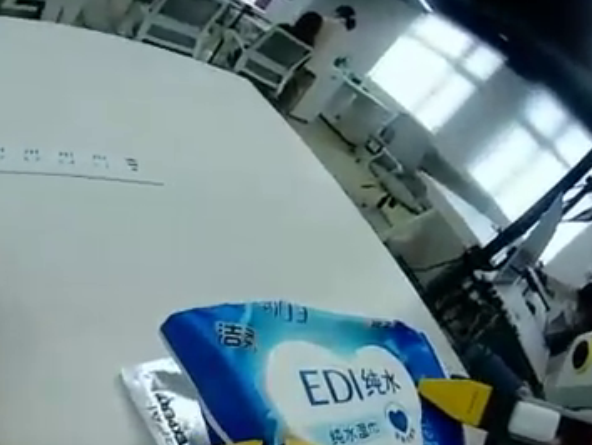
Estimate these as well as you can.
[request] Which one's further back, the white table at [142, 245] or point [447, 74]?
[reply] point [447, 74]
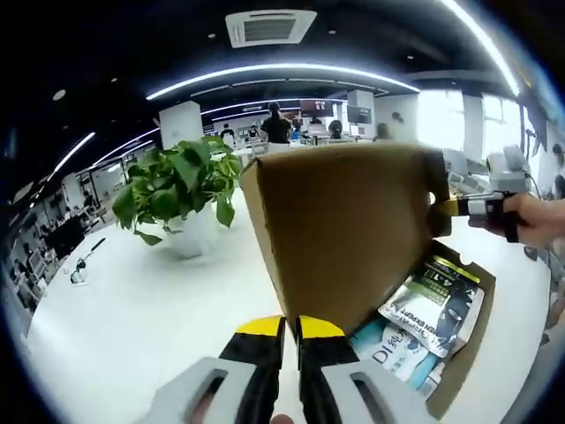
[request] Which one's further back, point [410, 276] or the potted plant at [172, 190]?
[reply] the potted plant at [172, 190]
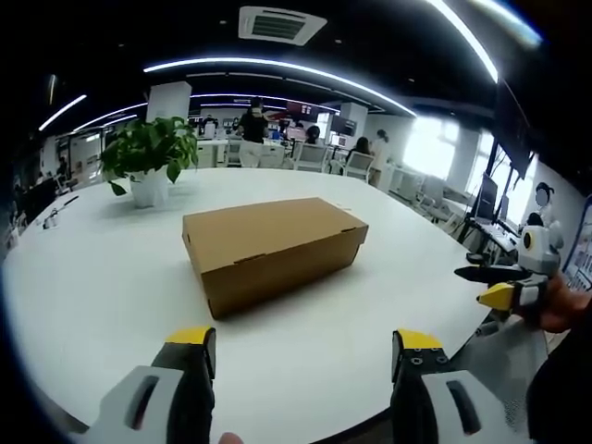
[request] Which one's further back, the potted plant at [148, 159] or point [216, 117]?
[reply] point [216, 117]
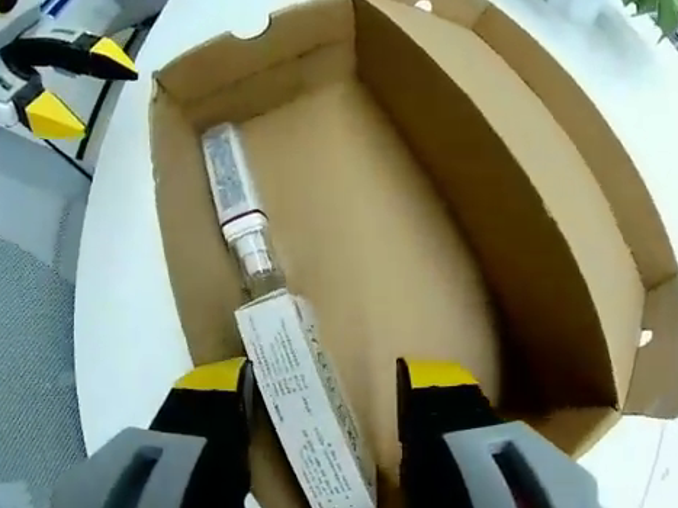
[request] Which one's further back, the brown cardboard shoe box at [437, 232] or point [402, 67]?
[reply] the brown cardboard shoe box at [437, 232]
